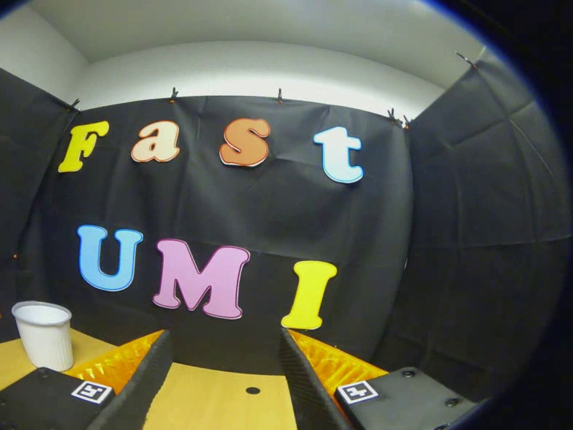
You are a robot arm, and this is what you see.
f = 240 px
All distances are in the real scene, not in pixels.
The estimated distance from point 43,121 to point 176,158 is 636 millimeters.
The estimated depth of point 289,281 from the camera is 673 millimeters.
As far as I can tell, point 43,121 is 457 millimeters from the camera.
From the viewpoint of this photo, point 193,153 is 674 millimeters away.
